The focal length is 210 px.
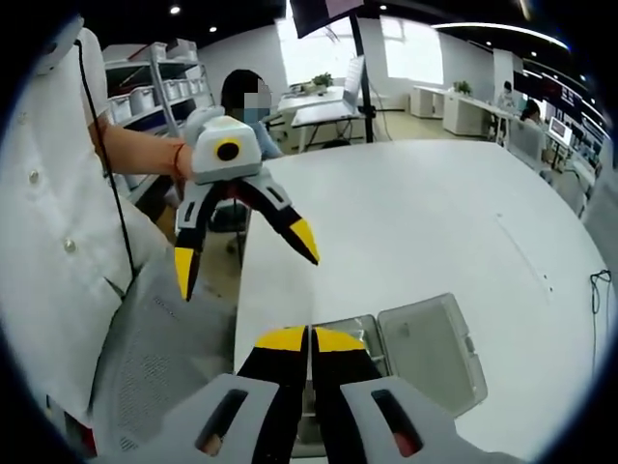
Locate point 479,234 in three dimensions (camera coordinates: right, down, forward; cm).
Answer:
(34.8, -0.4, 31.2)

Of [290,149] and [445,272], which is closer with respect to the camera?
[445,272]

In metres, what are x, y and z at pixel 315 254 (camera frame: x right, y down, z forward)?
(0.006, 0.019, 0.207)

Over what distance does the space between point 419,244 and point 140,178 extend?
6.062 ft

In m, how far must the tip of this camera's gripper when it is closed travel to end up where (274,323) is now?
0.171

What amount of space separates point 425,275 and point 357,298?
118 mm

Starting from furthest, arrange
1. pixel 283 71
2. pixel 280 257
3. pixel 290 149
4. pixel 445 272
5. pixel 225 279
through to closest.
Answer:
1. pixel 283 71
2. pixel 290 149
3. pixel 225 279
4. pixel 280 257
5. pixel 445 272

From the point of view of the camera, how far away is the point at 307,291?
30.6 centimetres

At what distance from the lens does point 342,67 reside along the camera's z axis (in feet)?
10.790

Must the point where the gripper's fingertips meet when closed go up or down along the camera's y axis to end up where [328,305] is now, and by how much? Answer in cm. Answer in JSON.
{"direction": "down", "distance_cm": 3.8}

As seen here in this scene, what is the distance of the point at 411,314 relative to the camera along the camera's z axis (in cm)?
22.0

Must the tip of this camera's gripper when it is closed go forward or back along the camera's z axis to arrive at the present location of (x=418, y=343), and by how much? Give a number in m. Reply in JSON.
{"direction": "forward", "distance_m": 0.068}

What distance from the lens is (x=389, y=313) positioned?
221 millimetres

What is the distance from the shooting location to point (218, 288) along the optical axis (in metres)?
1.226

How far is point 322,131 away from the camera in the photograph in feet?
7.954

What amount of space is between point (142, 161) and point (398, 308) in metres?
0.431

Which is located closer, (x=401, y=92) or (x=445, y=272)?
(x=445, y=272)

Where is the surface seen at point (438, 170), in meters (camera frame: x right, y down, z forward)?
(0.383, -0.195, 0.496)

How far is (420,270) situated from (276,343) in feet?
0.934

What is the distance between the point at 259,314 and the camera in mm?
288

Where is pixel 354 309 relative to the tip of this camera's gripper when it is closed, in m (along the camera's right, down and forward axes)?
(0.060, 0.042, 0.145)

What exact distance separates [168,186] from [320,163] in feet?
5.976

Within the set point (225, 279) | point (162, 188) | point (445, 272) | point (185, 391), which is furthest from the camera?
point (162, 188)

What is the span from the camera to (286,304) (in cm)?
29.4

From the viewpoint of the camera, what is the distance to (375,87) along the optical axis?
11.859 ft

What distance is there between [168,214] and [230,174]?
5.880 feet

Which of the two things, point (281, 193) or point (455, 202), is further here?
point (455, 202)
